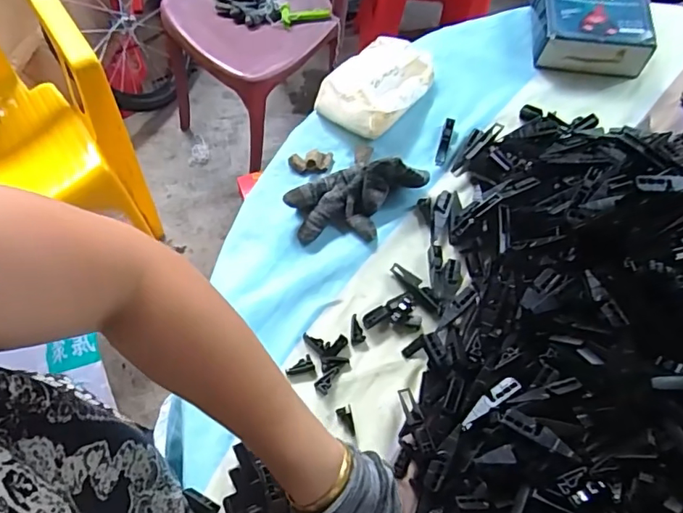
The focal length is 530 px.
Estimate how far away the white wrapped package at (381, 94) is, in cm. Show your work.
Edge pixels: (335, 124), (415, 46)
Real size ≈ 14.1 cm
Size in pixels = √((415 − 335)² + (124 − 46)²) = 112 px
Depth = focal length × real size ÷ size in pixels = 530 × 14.1 ÷ 112 = 66.7 cm
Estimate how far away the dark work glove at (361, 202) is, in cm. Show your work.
Edge pixels: (298, 228), (429, 179)
Real size ≈ 15.8 cm
Size in pixels = √((429 − 298)² + (228 − 179)²) = 140 px
Depth = focal length × real size ÷ size in pixels = 530 × 15.8 ÷ 140 = 59.8 cm
